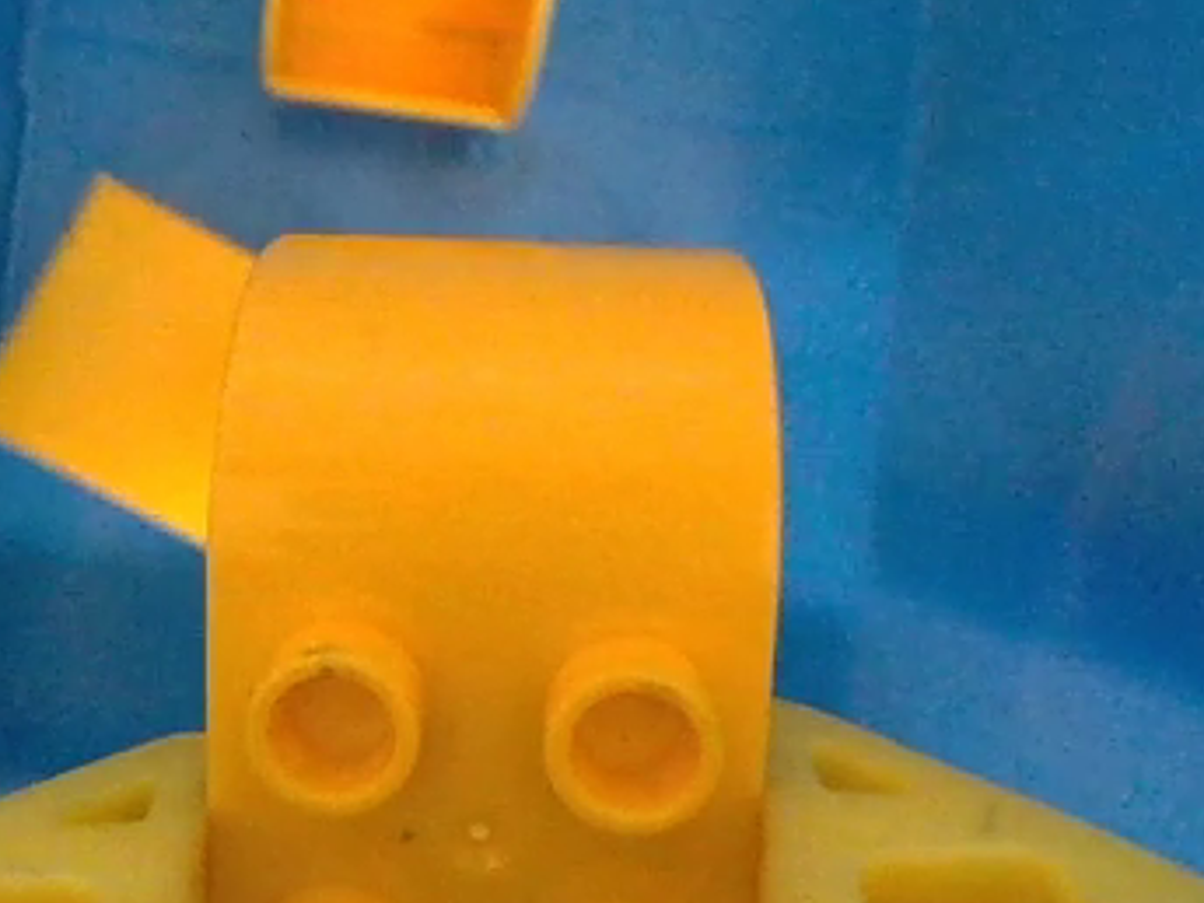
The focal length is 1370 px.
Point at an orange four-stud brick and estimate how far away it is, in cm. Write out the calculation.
Pixel: (484, 491)
Edges: (210, 676), (770, 682)
Size in pixels = √((770 - 210)² + (682 - 676)²) = 560 px
Actual size ≈ 3.1 cm
Depth = focal length · actual size / size in pixels = 1370 · 3.1 / 560 = 7.6 cm
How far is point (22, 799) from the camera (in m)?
0.079
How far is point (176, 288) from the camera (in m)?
0.154
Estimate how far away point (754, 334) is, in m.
0.079
